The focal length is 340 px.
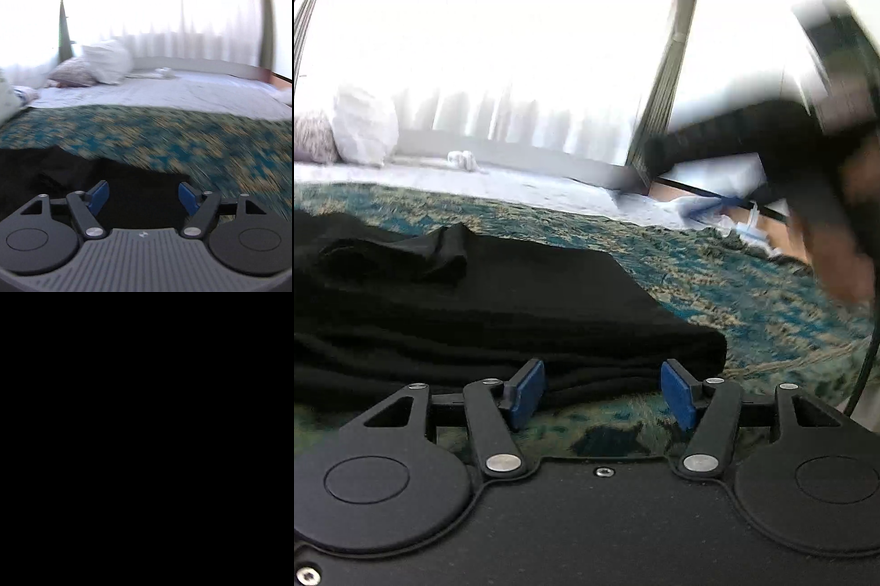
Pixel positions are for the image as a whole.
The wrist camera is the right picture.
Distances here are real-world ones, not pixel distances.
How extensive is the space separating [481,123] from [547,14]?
2.394ft

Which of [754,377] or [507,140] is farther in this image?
[507,140]

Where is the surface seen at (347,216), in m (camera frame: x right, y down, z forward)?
(-0.259, -0.079, 0.288)

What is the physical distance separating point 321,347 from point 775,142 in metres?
0.251

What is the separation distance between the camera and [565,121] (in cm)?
170.3

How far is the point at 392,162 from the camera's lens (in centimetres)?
109.7

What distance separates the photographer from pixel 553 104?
1.637 metres

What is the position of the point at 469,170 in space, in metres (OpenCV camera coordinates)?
(-0.484, -0.492, 1.246)

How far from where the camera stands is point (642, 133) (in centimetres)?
186.1

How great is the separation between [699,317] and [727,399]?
10.30 inches

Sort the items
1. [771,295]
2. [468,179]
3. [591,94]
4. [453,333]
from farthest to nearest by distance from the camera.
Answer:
[591,94], [468,179], [771,295], [453,333]

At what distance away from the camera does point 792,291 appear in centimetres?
51.8

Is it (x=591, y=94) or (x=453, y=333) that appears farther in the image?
(x=591, y=94)

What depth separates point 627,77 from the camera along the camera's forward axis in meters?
1.689

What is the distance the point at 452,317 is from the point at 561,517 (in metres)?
0.154

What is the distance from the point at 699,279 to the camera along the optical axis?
1.549 ft

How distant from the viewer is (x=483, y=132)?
5.139 feet

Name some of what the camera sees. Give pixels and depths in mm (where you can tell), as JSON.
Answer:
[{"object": "teal paisley bedspread", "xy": [719, 289], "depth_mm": 447}, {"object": "black pants", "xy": [480, 297]}]
